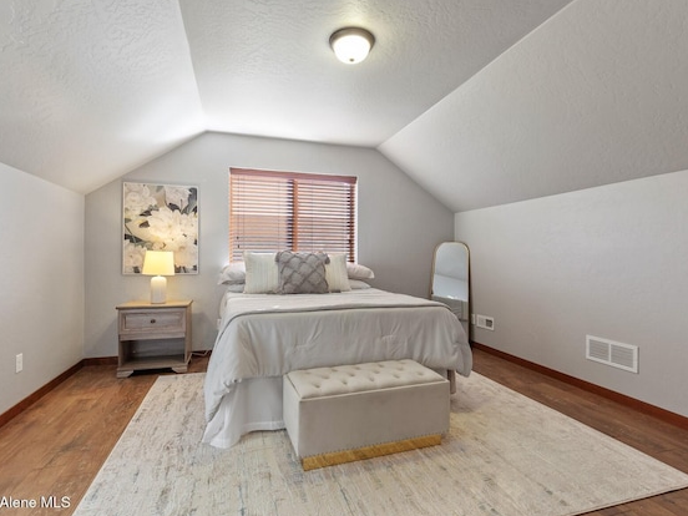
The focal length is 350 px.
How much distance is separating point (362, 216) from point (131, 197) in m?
2.46

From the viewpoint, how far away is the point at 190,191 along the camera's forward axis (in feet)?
11.9

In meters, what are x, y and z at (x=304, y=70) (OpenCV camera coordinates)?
(-0.27, -1.30, 2.44)

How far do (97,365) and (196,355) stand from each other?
890 mm

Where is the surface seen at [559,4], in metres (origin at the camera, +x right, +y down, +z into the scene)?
(1.07, -1.26, 1.77)

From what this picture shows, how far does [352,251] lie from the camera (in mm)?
4306

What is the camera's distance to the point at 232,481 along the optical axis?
163 cm

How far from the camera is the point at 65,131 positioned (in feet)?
7.35

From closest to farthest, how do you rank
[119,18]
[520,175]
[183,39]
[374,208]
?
[119,18]
[183,39]
[520,175]
[374,208]

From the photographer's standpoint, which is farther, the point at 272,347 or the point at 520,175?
the point at 520,175

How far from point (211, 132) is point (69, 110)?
1.74 meters

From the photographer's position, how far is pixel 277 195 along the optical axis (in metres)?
4.01

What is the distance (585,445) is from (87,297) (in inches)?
163

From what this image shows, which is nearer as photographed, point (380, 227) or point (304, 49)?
point (304, 49)

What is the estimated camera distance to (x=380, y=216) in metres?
4.32

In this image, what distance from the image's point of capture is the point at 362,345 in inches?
86.7

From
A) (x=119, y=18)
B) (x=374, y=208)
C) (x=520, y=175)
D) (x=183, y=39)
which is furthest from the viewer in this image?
(x=374, y=208)

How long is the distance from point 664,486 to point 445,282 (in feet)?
9.33

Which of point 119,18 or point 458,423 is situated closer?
point 119,18

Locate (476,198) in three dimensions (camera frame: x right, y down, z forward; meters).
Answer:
(1.50, -0.67, 3.99)

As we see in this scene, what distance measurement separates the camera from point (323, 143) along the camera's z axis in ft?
13.4

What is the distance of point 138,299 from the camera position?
349cm

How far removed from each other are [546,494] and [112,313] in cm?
374
